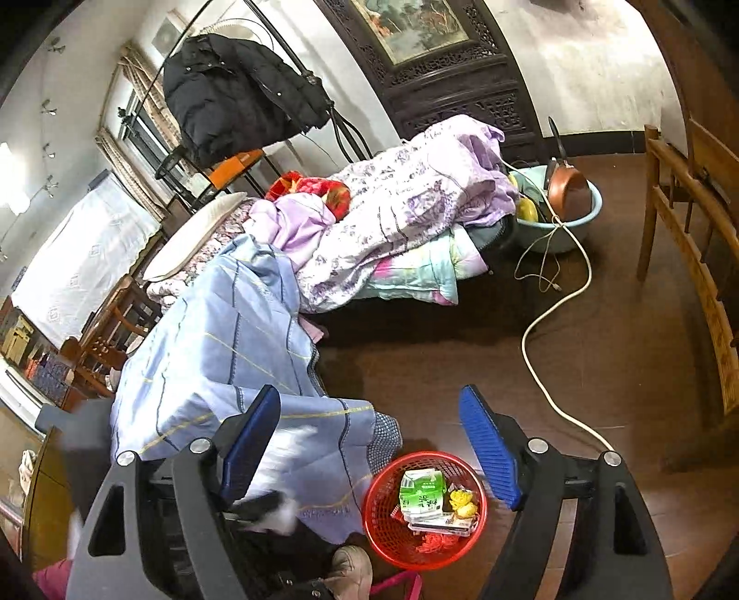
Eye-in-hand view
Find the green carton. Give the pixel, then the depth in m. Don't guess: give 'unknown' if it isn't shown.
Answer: (422, 494), 0.441m
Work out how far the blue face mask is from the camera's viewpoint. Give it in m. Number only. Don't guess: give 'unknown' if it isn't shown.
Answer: unknown
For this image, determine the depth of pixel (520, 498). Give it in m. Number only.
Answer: 0.061
